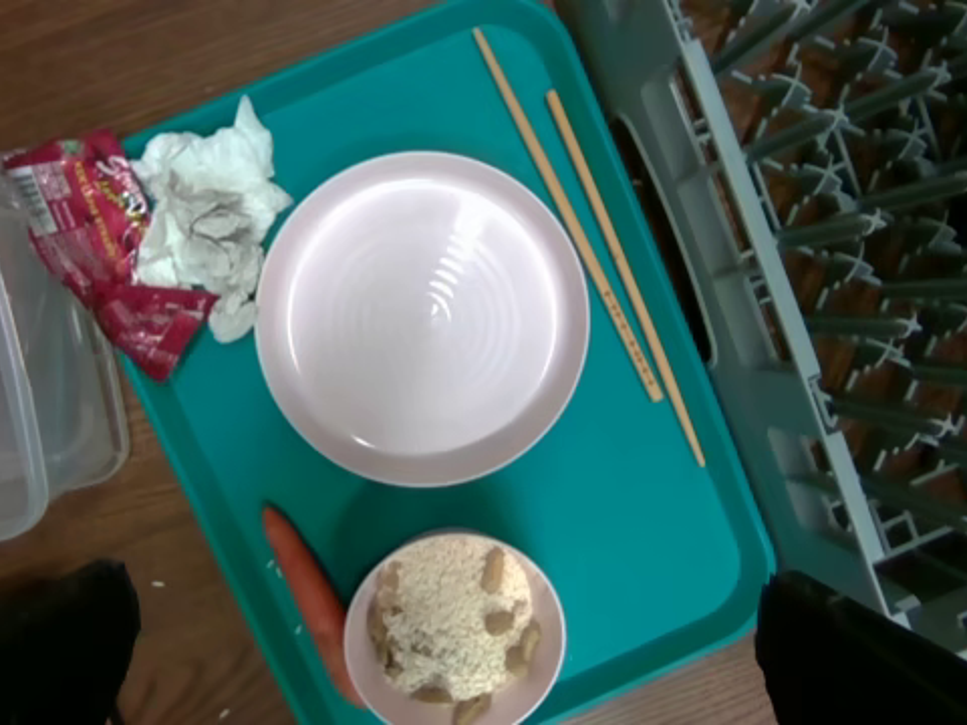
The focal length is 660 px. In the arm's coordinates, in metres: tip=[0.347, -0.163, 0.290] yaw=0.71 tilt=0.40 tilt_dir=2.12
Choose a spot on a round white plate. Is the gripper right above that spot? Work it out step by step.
Round white plate: pixel (422, 329)
Going straight down, the gripper lands at: (414, 392)
Error right in the image ≈ 0.005 m
Error up in the image ≈ 0.037 m
Image right, in the arm's axes = (cos(yaw), sin(yaw)) = (cos(0.71), sin(0.71)) = (0.758, 0.652)
Image up, in the arm's axes = (-sin(yaw), cos(yaw)) = (-0.652, 0.758)
Move = error right · image right + error up · image up = 0.005 · (0.758, 0.652) + 0.037 · (-0.652, 0.758) = (-0.020, 0.031) m
Target = tip + move = (0.347, -0.163) + (-0.020, 0.031) = (0.327, -0.132) m
Distance to move = √((-0.020)² + 0.031²) = 0.037 m
Lined up (within 0.02 m)? 0.037 ≥ 0.02, so no
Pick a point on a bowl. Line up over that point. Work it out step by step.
Bowl: pixel (520, 695)
Going straight down, the gripper lands at: (414, 392)
Error right in the image ≈ 0.060 m
Error up in the image ≈ -0.171 m
Image right, in the arm's axes = (cos(yaw), sin(yaw)) = (cos(0.71), sin(0.71)) = (0.758, 0.652)
Image up, in the arm's axes = (-sin(yaw), cos(yaw)) = (-0.652, 0.758)
Move = error right · image right + error up · image up = 0.060 · (0.758, 0.652) + (-0.171) · (-0.652, 0.758) = (0.157, -0.090) m
Target = tip + move = (0.347, -0.163) + (0.157, -0.090) = (0.504, -0.253) m
Distance to move = √(0.157² + (-0.090)²) = 0.181 m
Lined up before moving (within 0.02 m)? 0.181 ≥ 0.02, so no
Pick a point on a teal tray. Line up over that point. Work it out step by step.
Teal tray: pixel (633, 522)
Going straight down, the gripper lands at: (414, 392)
Error right in the image ≈ 0.134 m
Error up in the image ≈ -0.081 m
Image right, in the arm's axes = (cos(yaw), sin(yaw)) = (cos(0.71), sin(0.71)) = (0.758, 0.652)
Image up, in the arm's axes = (-sin(yaw), cos(yaw)) = (-0.652, 0.758)
Move = error right · image right + error up · image up = 0.134 · (0.758, 0.652) + (-0.081) · (-0.652, 0.758) = (0.154, 0.026) m
Target = tip + move = (0.347, -0.163) + (0.154, 0.026) = (0.501, -0.137) m
Distance to move = √(0.154² + 0.026²) = 0.156 m
Lined up before moving (within 0.02 m)? 0.156 ≥ 0.02, so no
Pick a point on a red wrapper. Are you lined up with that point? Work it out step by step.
Red wrapper: pixel (73, 178)
Going straight down, the gripper lands at: (414, 392)
Error right in the image ≈ -0.177 m
Error up in the image ≈ 0.114 m
Image right, in the arm's axes = (cos(yaw), sin(yaw)) = (cos(0.71), sin(0.71)) = (0.758, 0.652)
Image up, in the arm's axes = (-sin(yaw), cos(yaw)) = (-0.652, 0.758)
Move = error right · image right + error up · image up = -0.177 · (0.758, 0.652) + 0.114 · (-0.652, 0.758) = (-0.208, -0.029) m
Target = tip + move = (0.347, -0.163) + (-0.208, -0.029) = (0.139, -0.192) m
Distance to move = √((-0.208)² + (-0.029)²) = 0.210 m
Lined up (within 0.02 m)? 0.210 ≥ 0.02, so no
